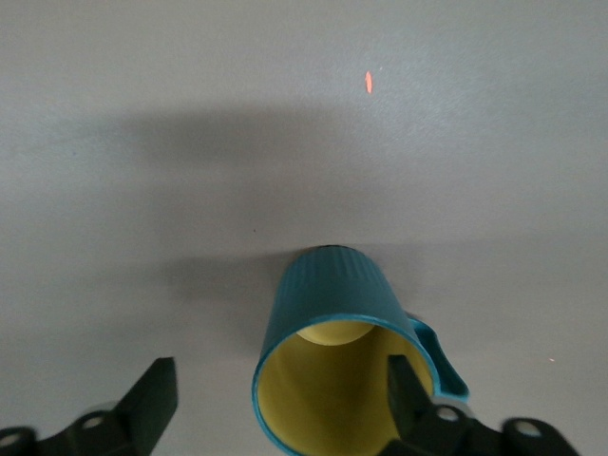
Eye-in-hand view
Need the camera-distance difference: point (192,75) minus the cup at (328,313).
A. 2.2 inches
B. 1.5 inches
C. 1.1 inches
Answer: A
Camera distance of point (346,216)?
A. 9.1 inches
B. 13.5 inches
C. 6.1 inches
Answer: A
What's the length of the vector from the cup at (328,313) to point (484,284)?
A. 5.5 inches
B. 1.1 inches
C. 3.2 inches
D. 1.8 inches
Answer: A
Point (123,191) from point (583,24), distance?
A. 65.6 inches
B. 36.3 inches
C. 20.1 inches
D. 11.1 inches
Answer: D
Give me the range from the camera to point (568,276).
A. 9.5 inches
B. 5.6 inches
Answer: A
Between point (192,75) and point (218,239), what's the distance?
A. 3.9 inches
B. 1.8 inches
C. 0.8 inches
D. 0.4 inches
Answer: A
